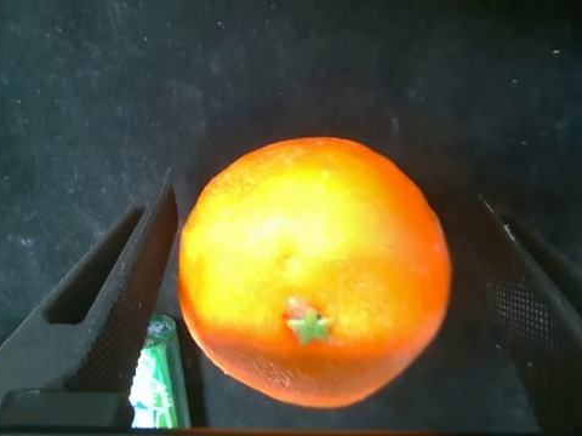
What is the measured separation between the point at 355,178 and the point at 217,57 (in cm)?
6.1

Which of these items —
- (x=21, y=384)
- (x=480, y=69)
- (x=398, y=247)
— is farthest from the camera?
(x=480, y=69)

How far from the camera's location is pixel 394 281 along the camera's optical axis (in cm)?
8.5

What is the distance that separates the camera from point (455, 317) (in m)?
0.14

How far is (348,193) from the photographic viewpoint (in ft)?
0.28

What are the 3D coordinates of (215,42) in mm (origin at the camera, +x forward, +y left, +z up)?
(116, 22, 51)

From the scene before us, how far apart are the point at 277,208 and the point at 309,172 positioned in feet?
0.04

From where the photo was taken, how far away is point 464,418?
0.518 feet

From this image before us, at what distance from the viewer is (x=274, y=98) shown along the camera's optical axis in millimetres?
120

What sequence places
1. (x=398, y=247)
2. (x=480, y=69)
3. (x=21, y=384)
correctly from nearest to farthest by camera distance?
(x=21, y=384) → (x=398, y=247) → (x=480, y=69)

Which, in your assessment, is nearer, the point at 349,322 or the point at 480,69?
the point at 349,322

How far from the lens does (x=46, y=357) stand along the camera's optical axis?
6.8 centimetres

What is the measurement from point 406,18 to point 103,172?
10.7 cm

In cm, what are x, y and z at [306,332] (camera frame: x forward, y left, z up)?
(8.9, -0.3, -2.6)

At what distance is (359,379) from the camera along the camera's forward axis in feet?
0.31

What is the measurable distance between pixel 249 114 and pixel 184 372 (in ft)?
0.36

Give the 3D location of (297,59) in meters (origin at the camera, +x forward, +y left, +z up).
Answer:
(0.115, -0.002, 0.046)

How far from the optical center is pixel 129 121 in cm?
12.6

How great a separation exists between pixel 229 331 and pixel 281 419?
9.6cm

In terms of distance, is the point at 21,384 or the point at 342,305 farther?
the point at 342,305

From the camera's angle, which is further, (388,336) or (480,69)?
(480,69)

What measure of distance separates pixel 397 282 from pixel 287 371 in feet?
0.11

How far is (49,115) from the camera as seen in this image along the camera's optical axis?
128 millimetres
